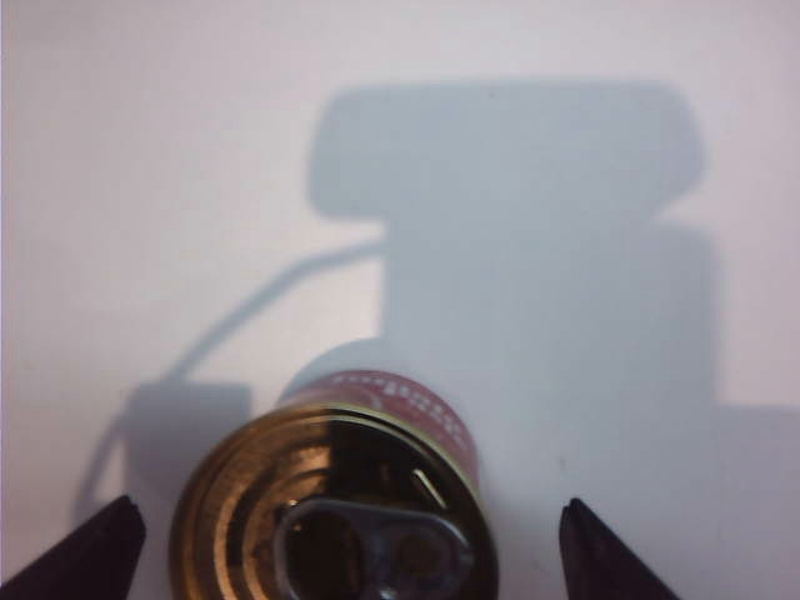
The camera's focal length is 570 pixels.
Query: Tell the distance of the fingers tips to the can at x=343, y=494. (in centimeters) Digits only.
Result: 0.5
